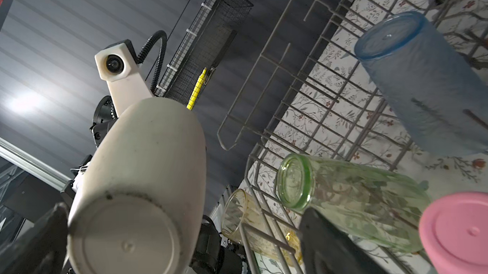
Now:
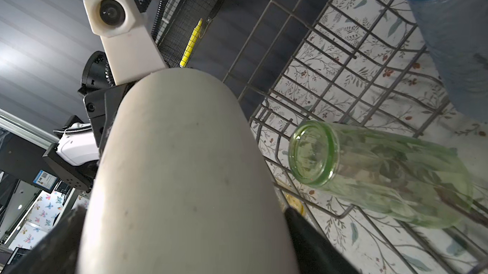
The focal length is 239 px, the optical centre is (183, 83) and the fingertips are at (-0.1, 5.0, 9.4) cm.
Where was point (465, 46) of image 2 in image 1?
[404, 93]
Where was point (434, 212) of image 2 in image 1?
[406, 235]
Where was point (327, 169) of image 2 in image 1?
[305, 193]
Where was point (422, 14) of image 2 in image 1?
[368, 68]
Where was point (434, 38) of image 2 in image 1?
[380, 86]
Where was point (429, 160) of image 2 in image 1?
[399, 188]
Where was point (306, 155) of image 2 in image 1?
[291, 184]
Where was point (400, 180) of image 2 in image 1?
[374, 205]
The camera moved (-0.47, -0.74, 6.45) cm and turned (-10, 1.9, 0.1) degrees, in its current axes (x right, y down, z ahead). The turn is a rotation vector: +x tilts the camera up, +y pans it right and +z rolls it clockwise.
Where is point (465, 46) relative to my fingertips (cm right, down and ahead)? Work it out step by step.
In image 1: (404, 93)
Lens distortion: small
Without the rotation = (404, 93) rotated by (10, -1.9, -0.1) degrees = (391, 51)
Disparity in x = 391 - 465 = -74 px
Pixels from centre = 391 - 183 = 208 px
Depth = (focal length * move right - pixels from centre * move ahead) / disparity = (239 * (-0.47) - 208 * 6.45) / (-74) = (-112.33 - 1341.6) / (-74) = -1453.93 / (-74) = 19.6 cm
Right of the camera ≈ 23.2 cm
Down from the camera ≈ -2.8 cm
Offset = (right, down, depth) - fingertips = (23.2, -2.8, 19.6) - (-0.1, 5.0, 9.4) = (23.3, -7.8, 10.2) cm
Is that point where the fingertips would close? no
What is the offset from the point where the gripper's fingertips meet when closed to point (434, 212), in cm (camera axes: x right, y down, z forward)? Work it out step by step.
In image 1: (406, 235)
Lens distortion: small
Without the rotation = (406, 235) rotated by (10, -1.9, -0.1) degrees = (374, 178)
Disparity in x = 374 - 434 = -60 px
Pixels from centre = 374 - 183 = 191 px
Depth = (focal length * move right - pixels from centre * move ahead) / disparity = (239 * (-0.47) - 191 * 6.45) / (-60) = (-112.33 - 1231.95) / (-60) = -1344.28 / (-60) = 22.4 cm
Right of the camera ≈ 23.6 cm
Down from the camera ≈ 11.5 cm
Offset = (right, down, depth) - fingertips = (23.6, 11.5, 22.4) - (-0.1, 5.0, 9.4) = (23.7, 6.5, 13.0) cm
Is that point where the fingertips would close? no
